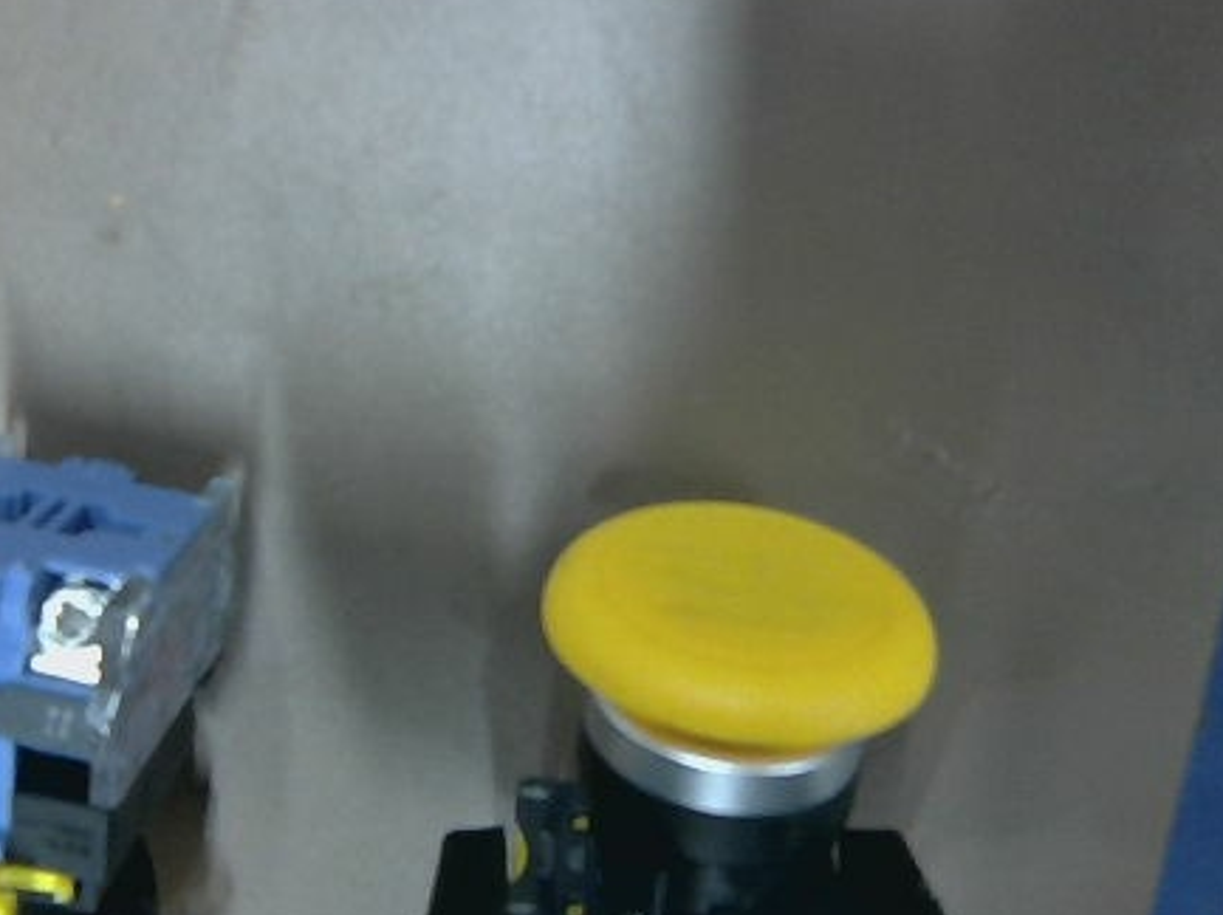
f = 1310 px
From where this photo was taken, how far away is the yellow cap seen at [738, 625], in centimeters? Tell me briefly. From the viewpoint of this photo, the yellow cap seen at [738, 625] is 12.6 centimeters away.
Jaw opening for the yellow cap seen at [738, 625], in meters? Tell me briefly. Side to side, the width of the yellow cap seen at [738, 625] is about 0.038 meters.
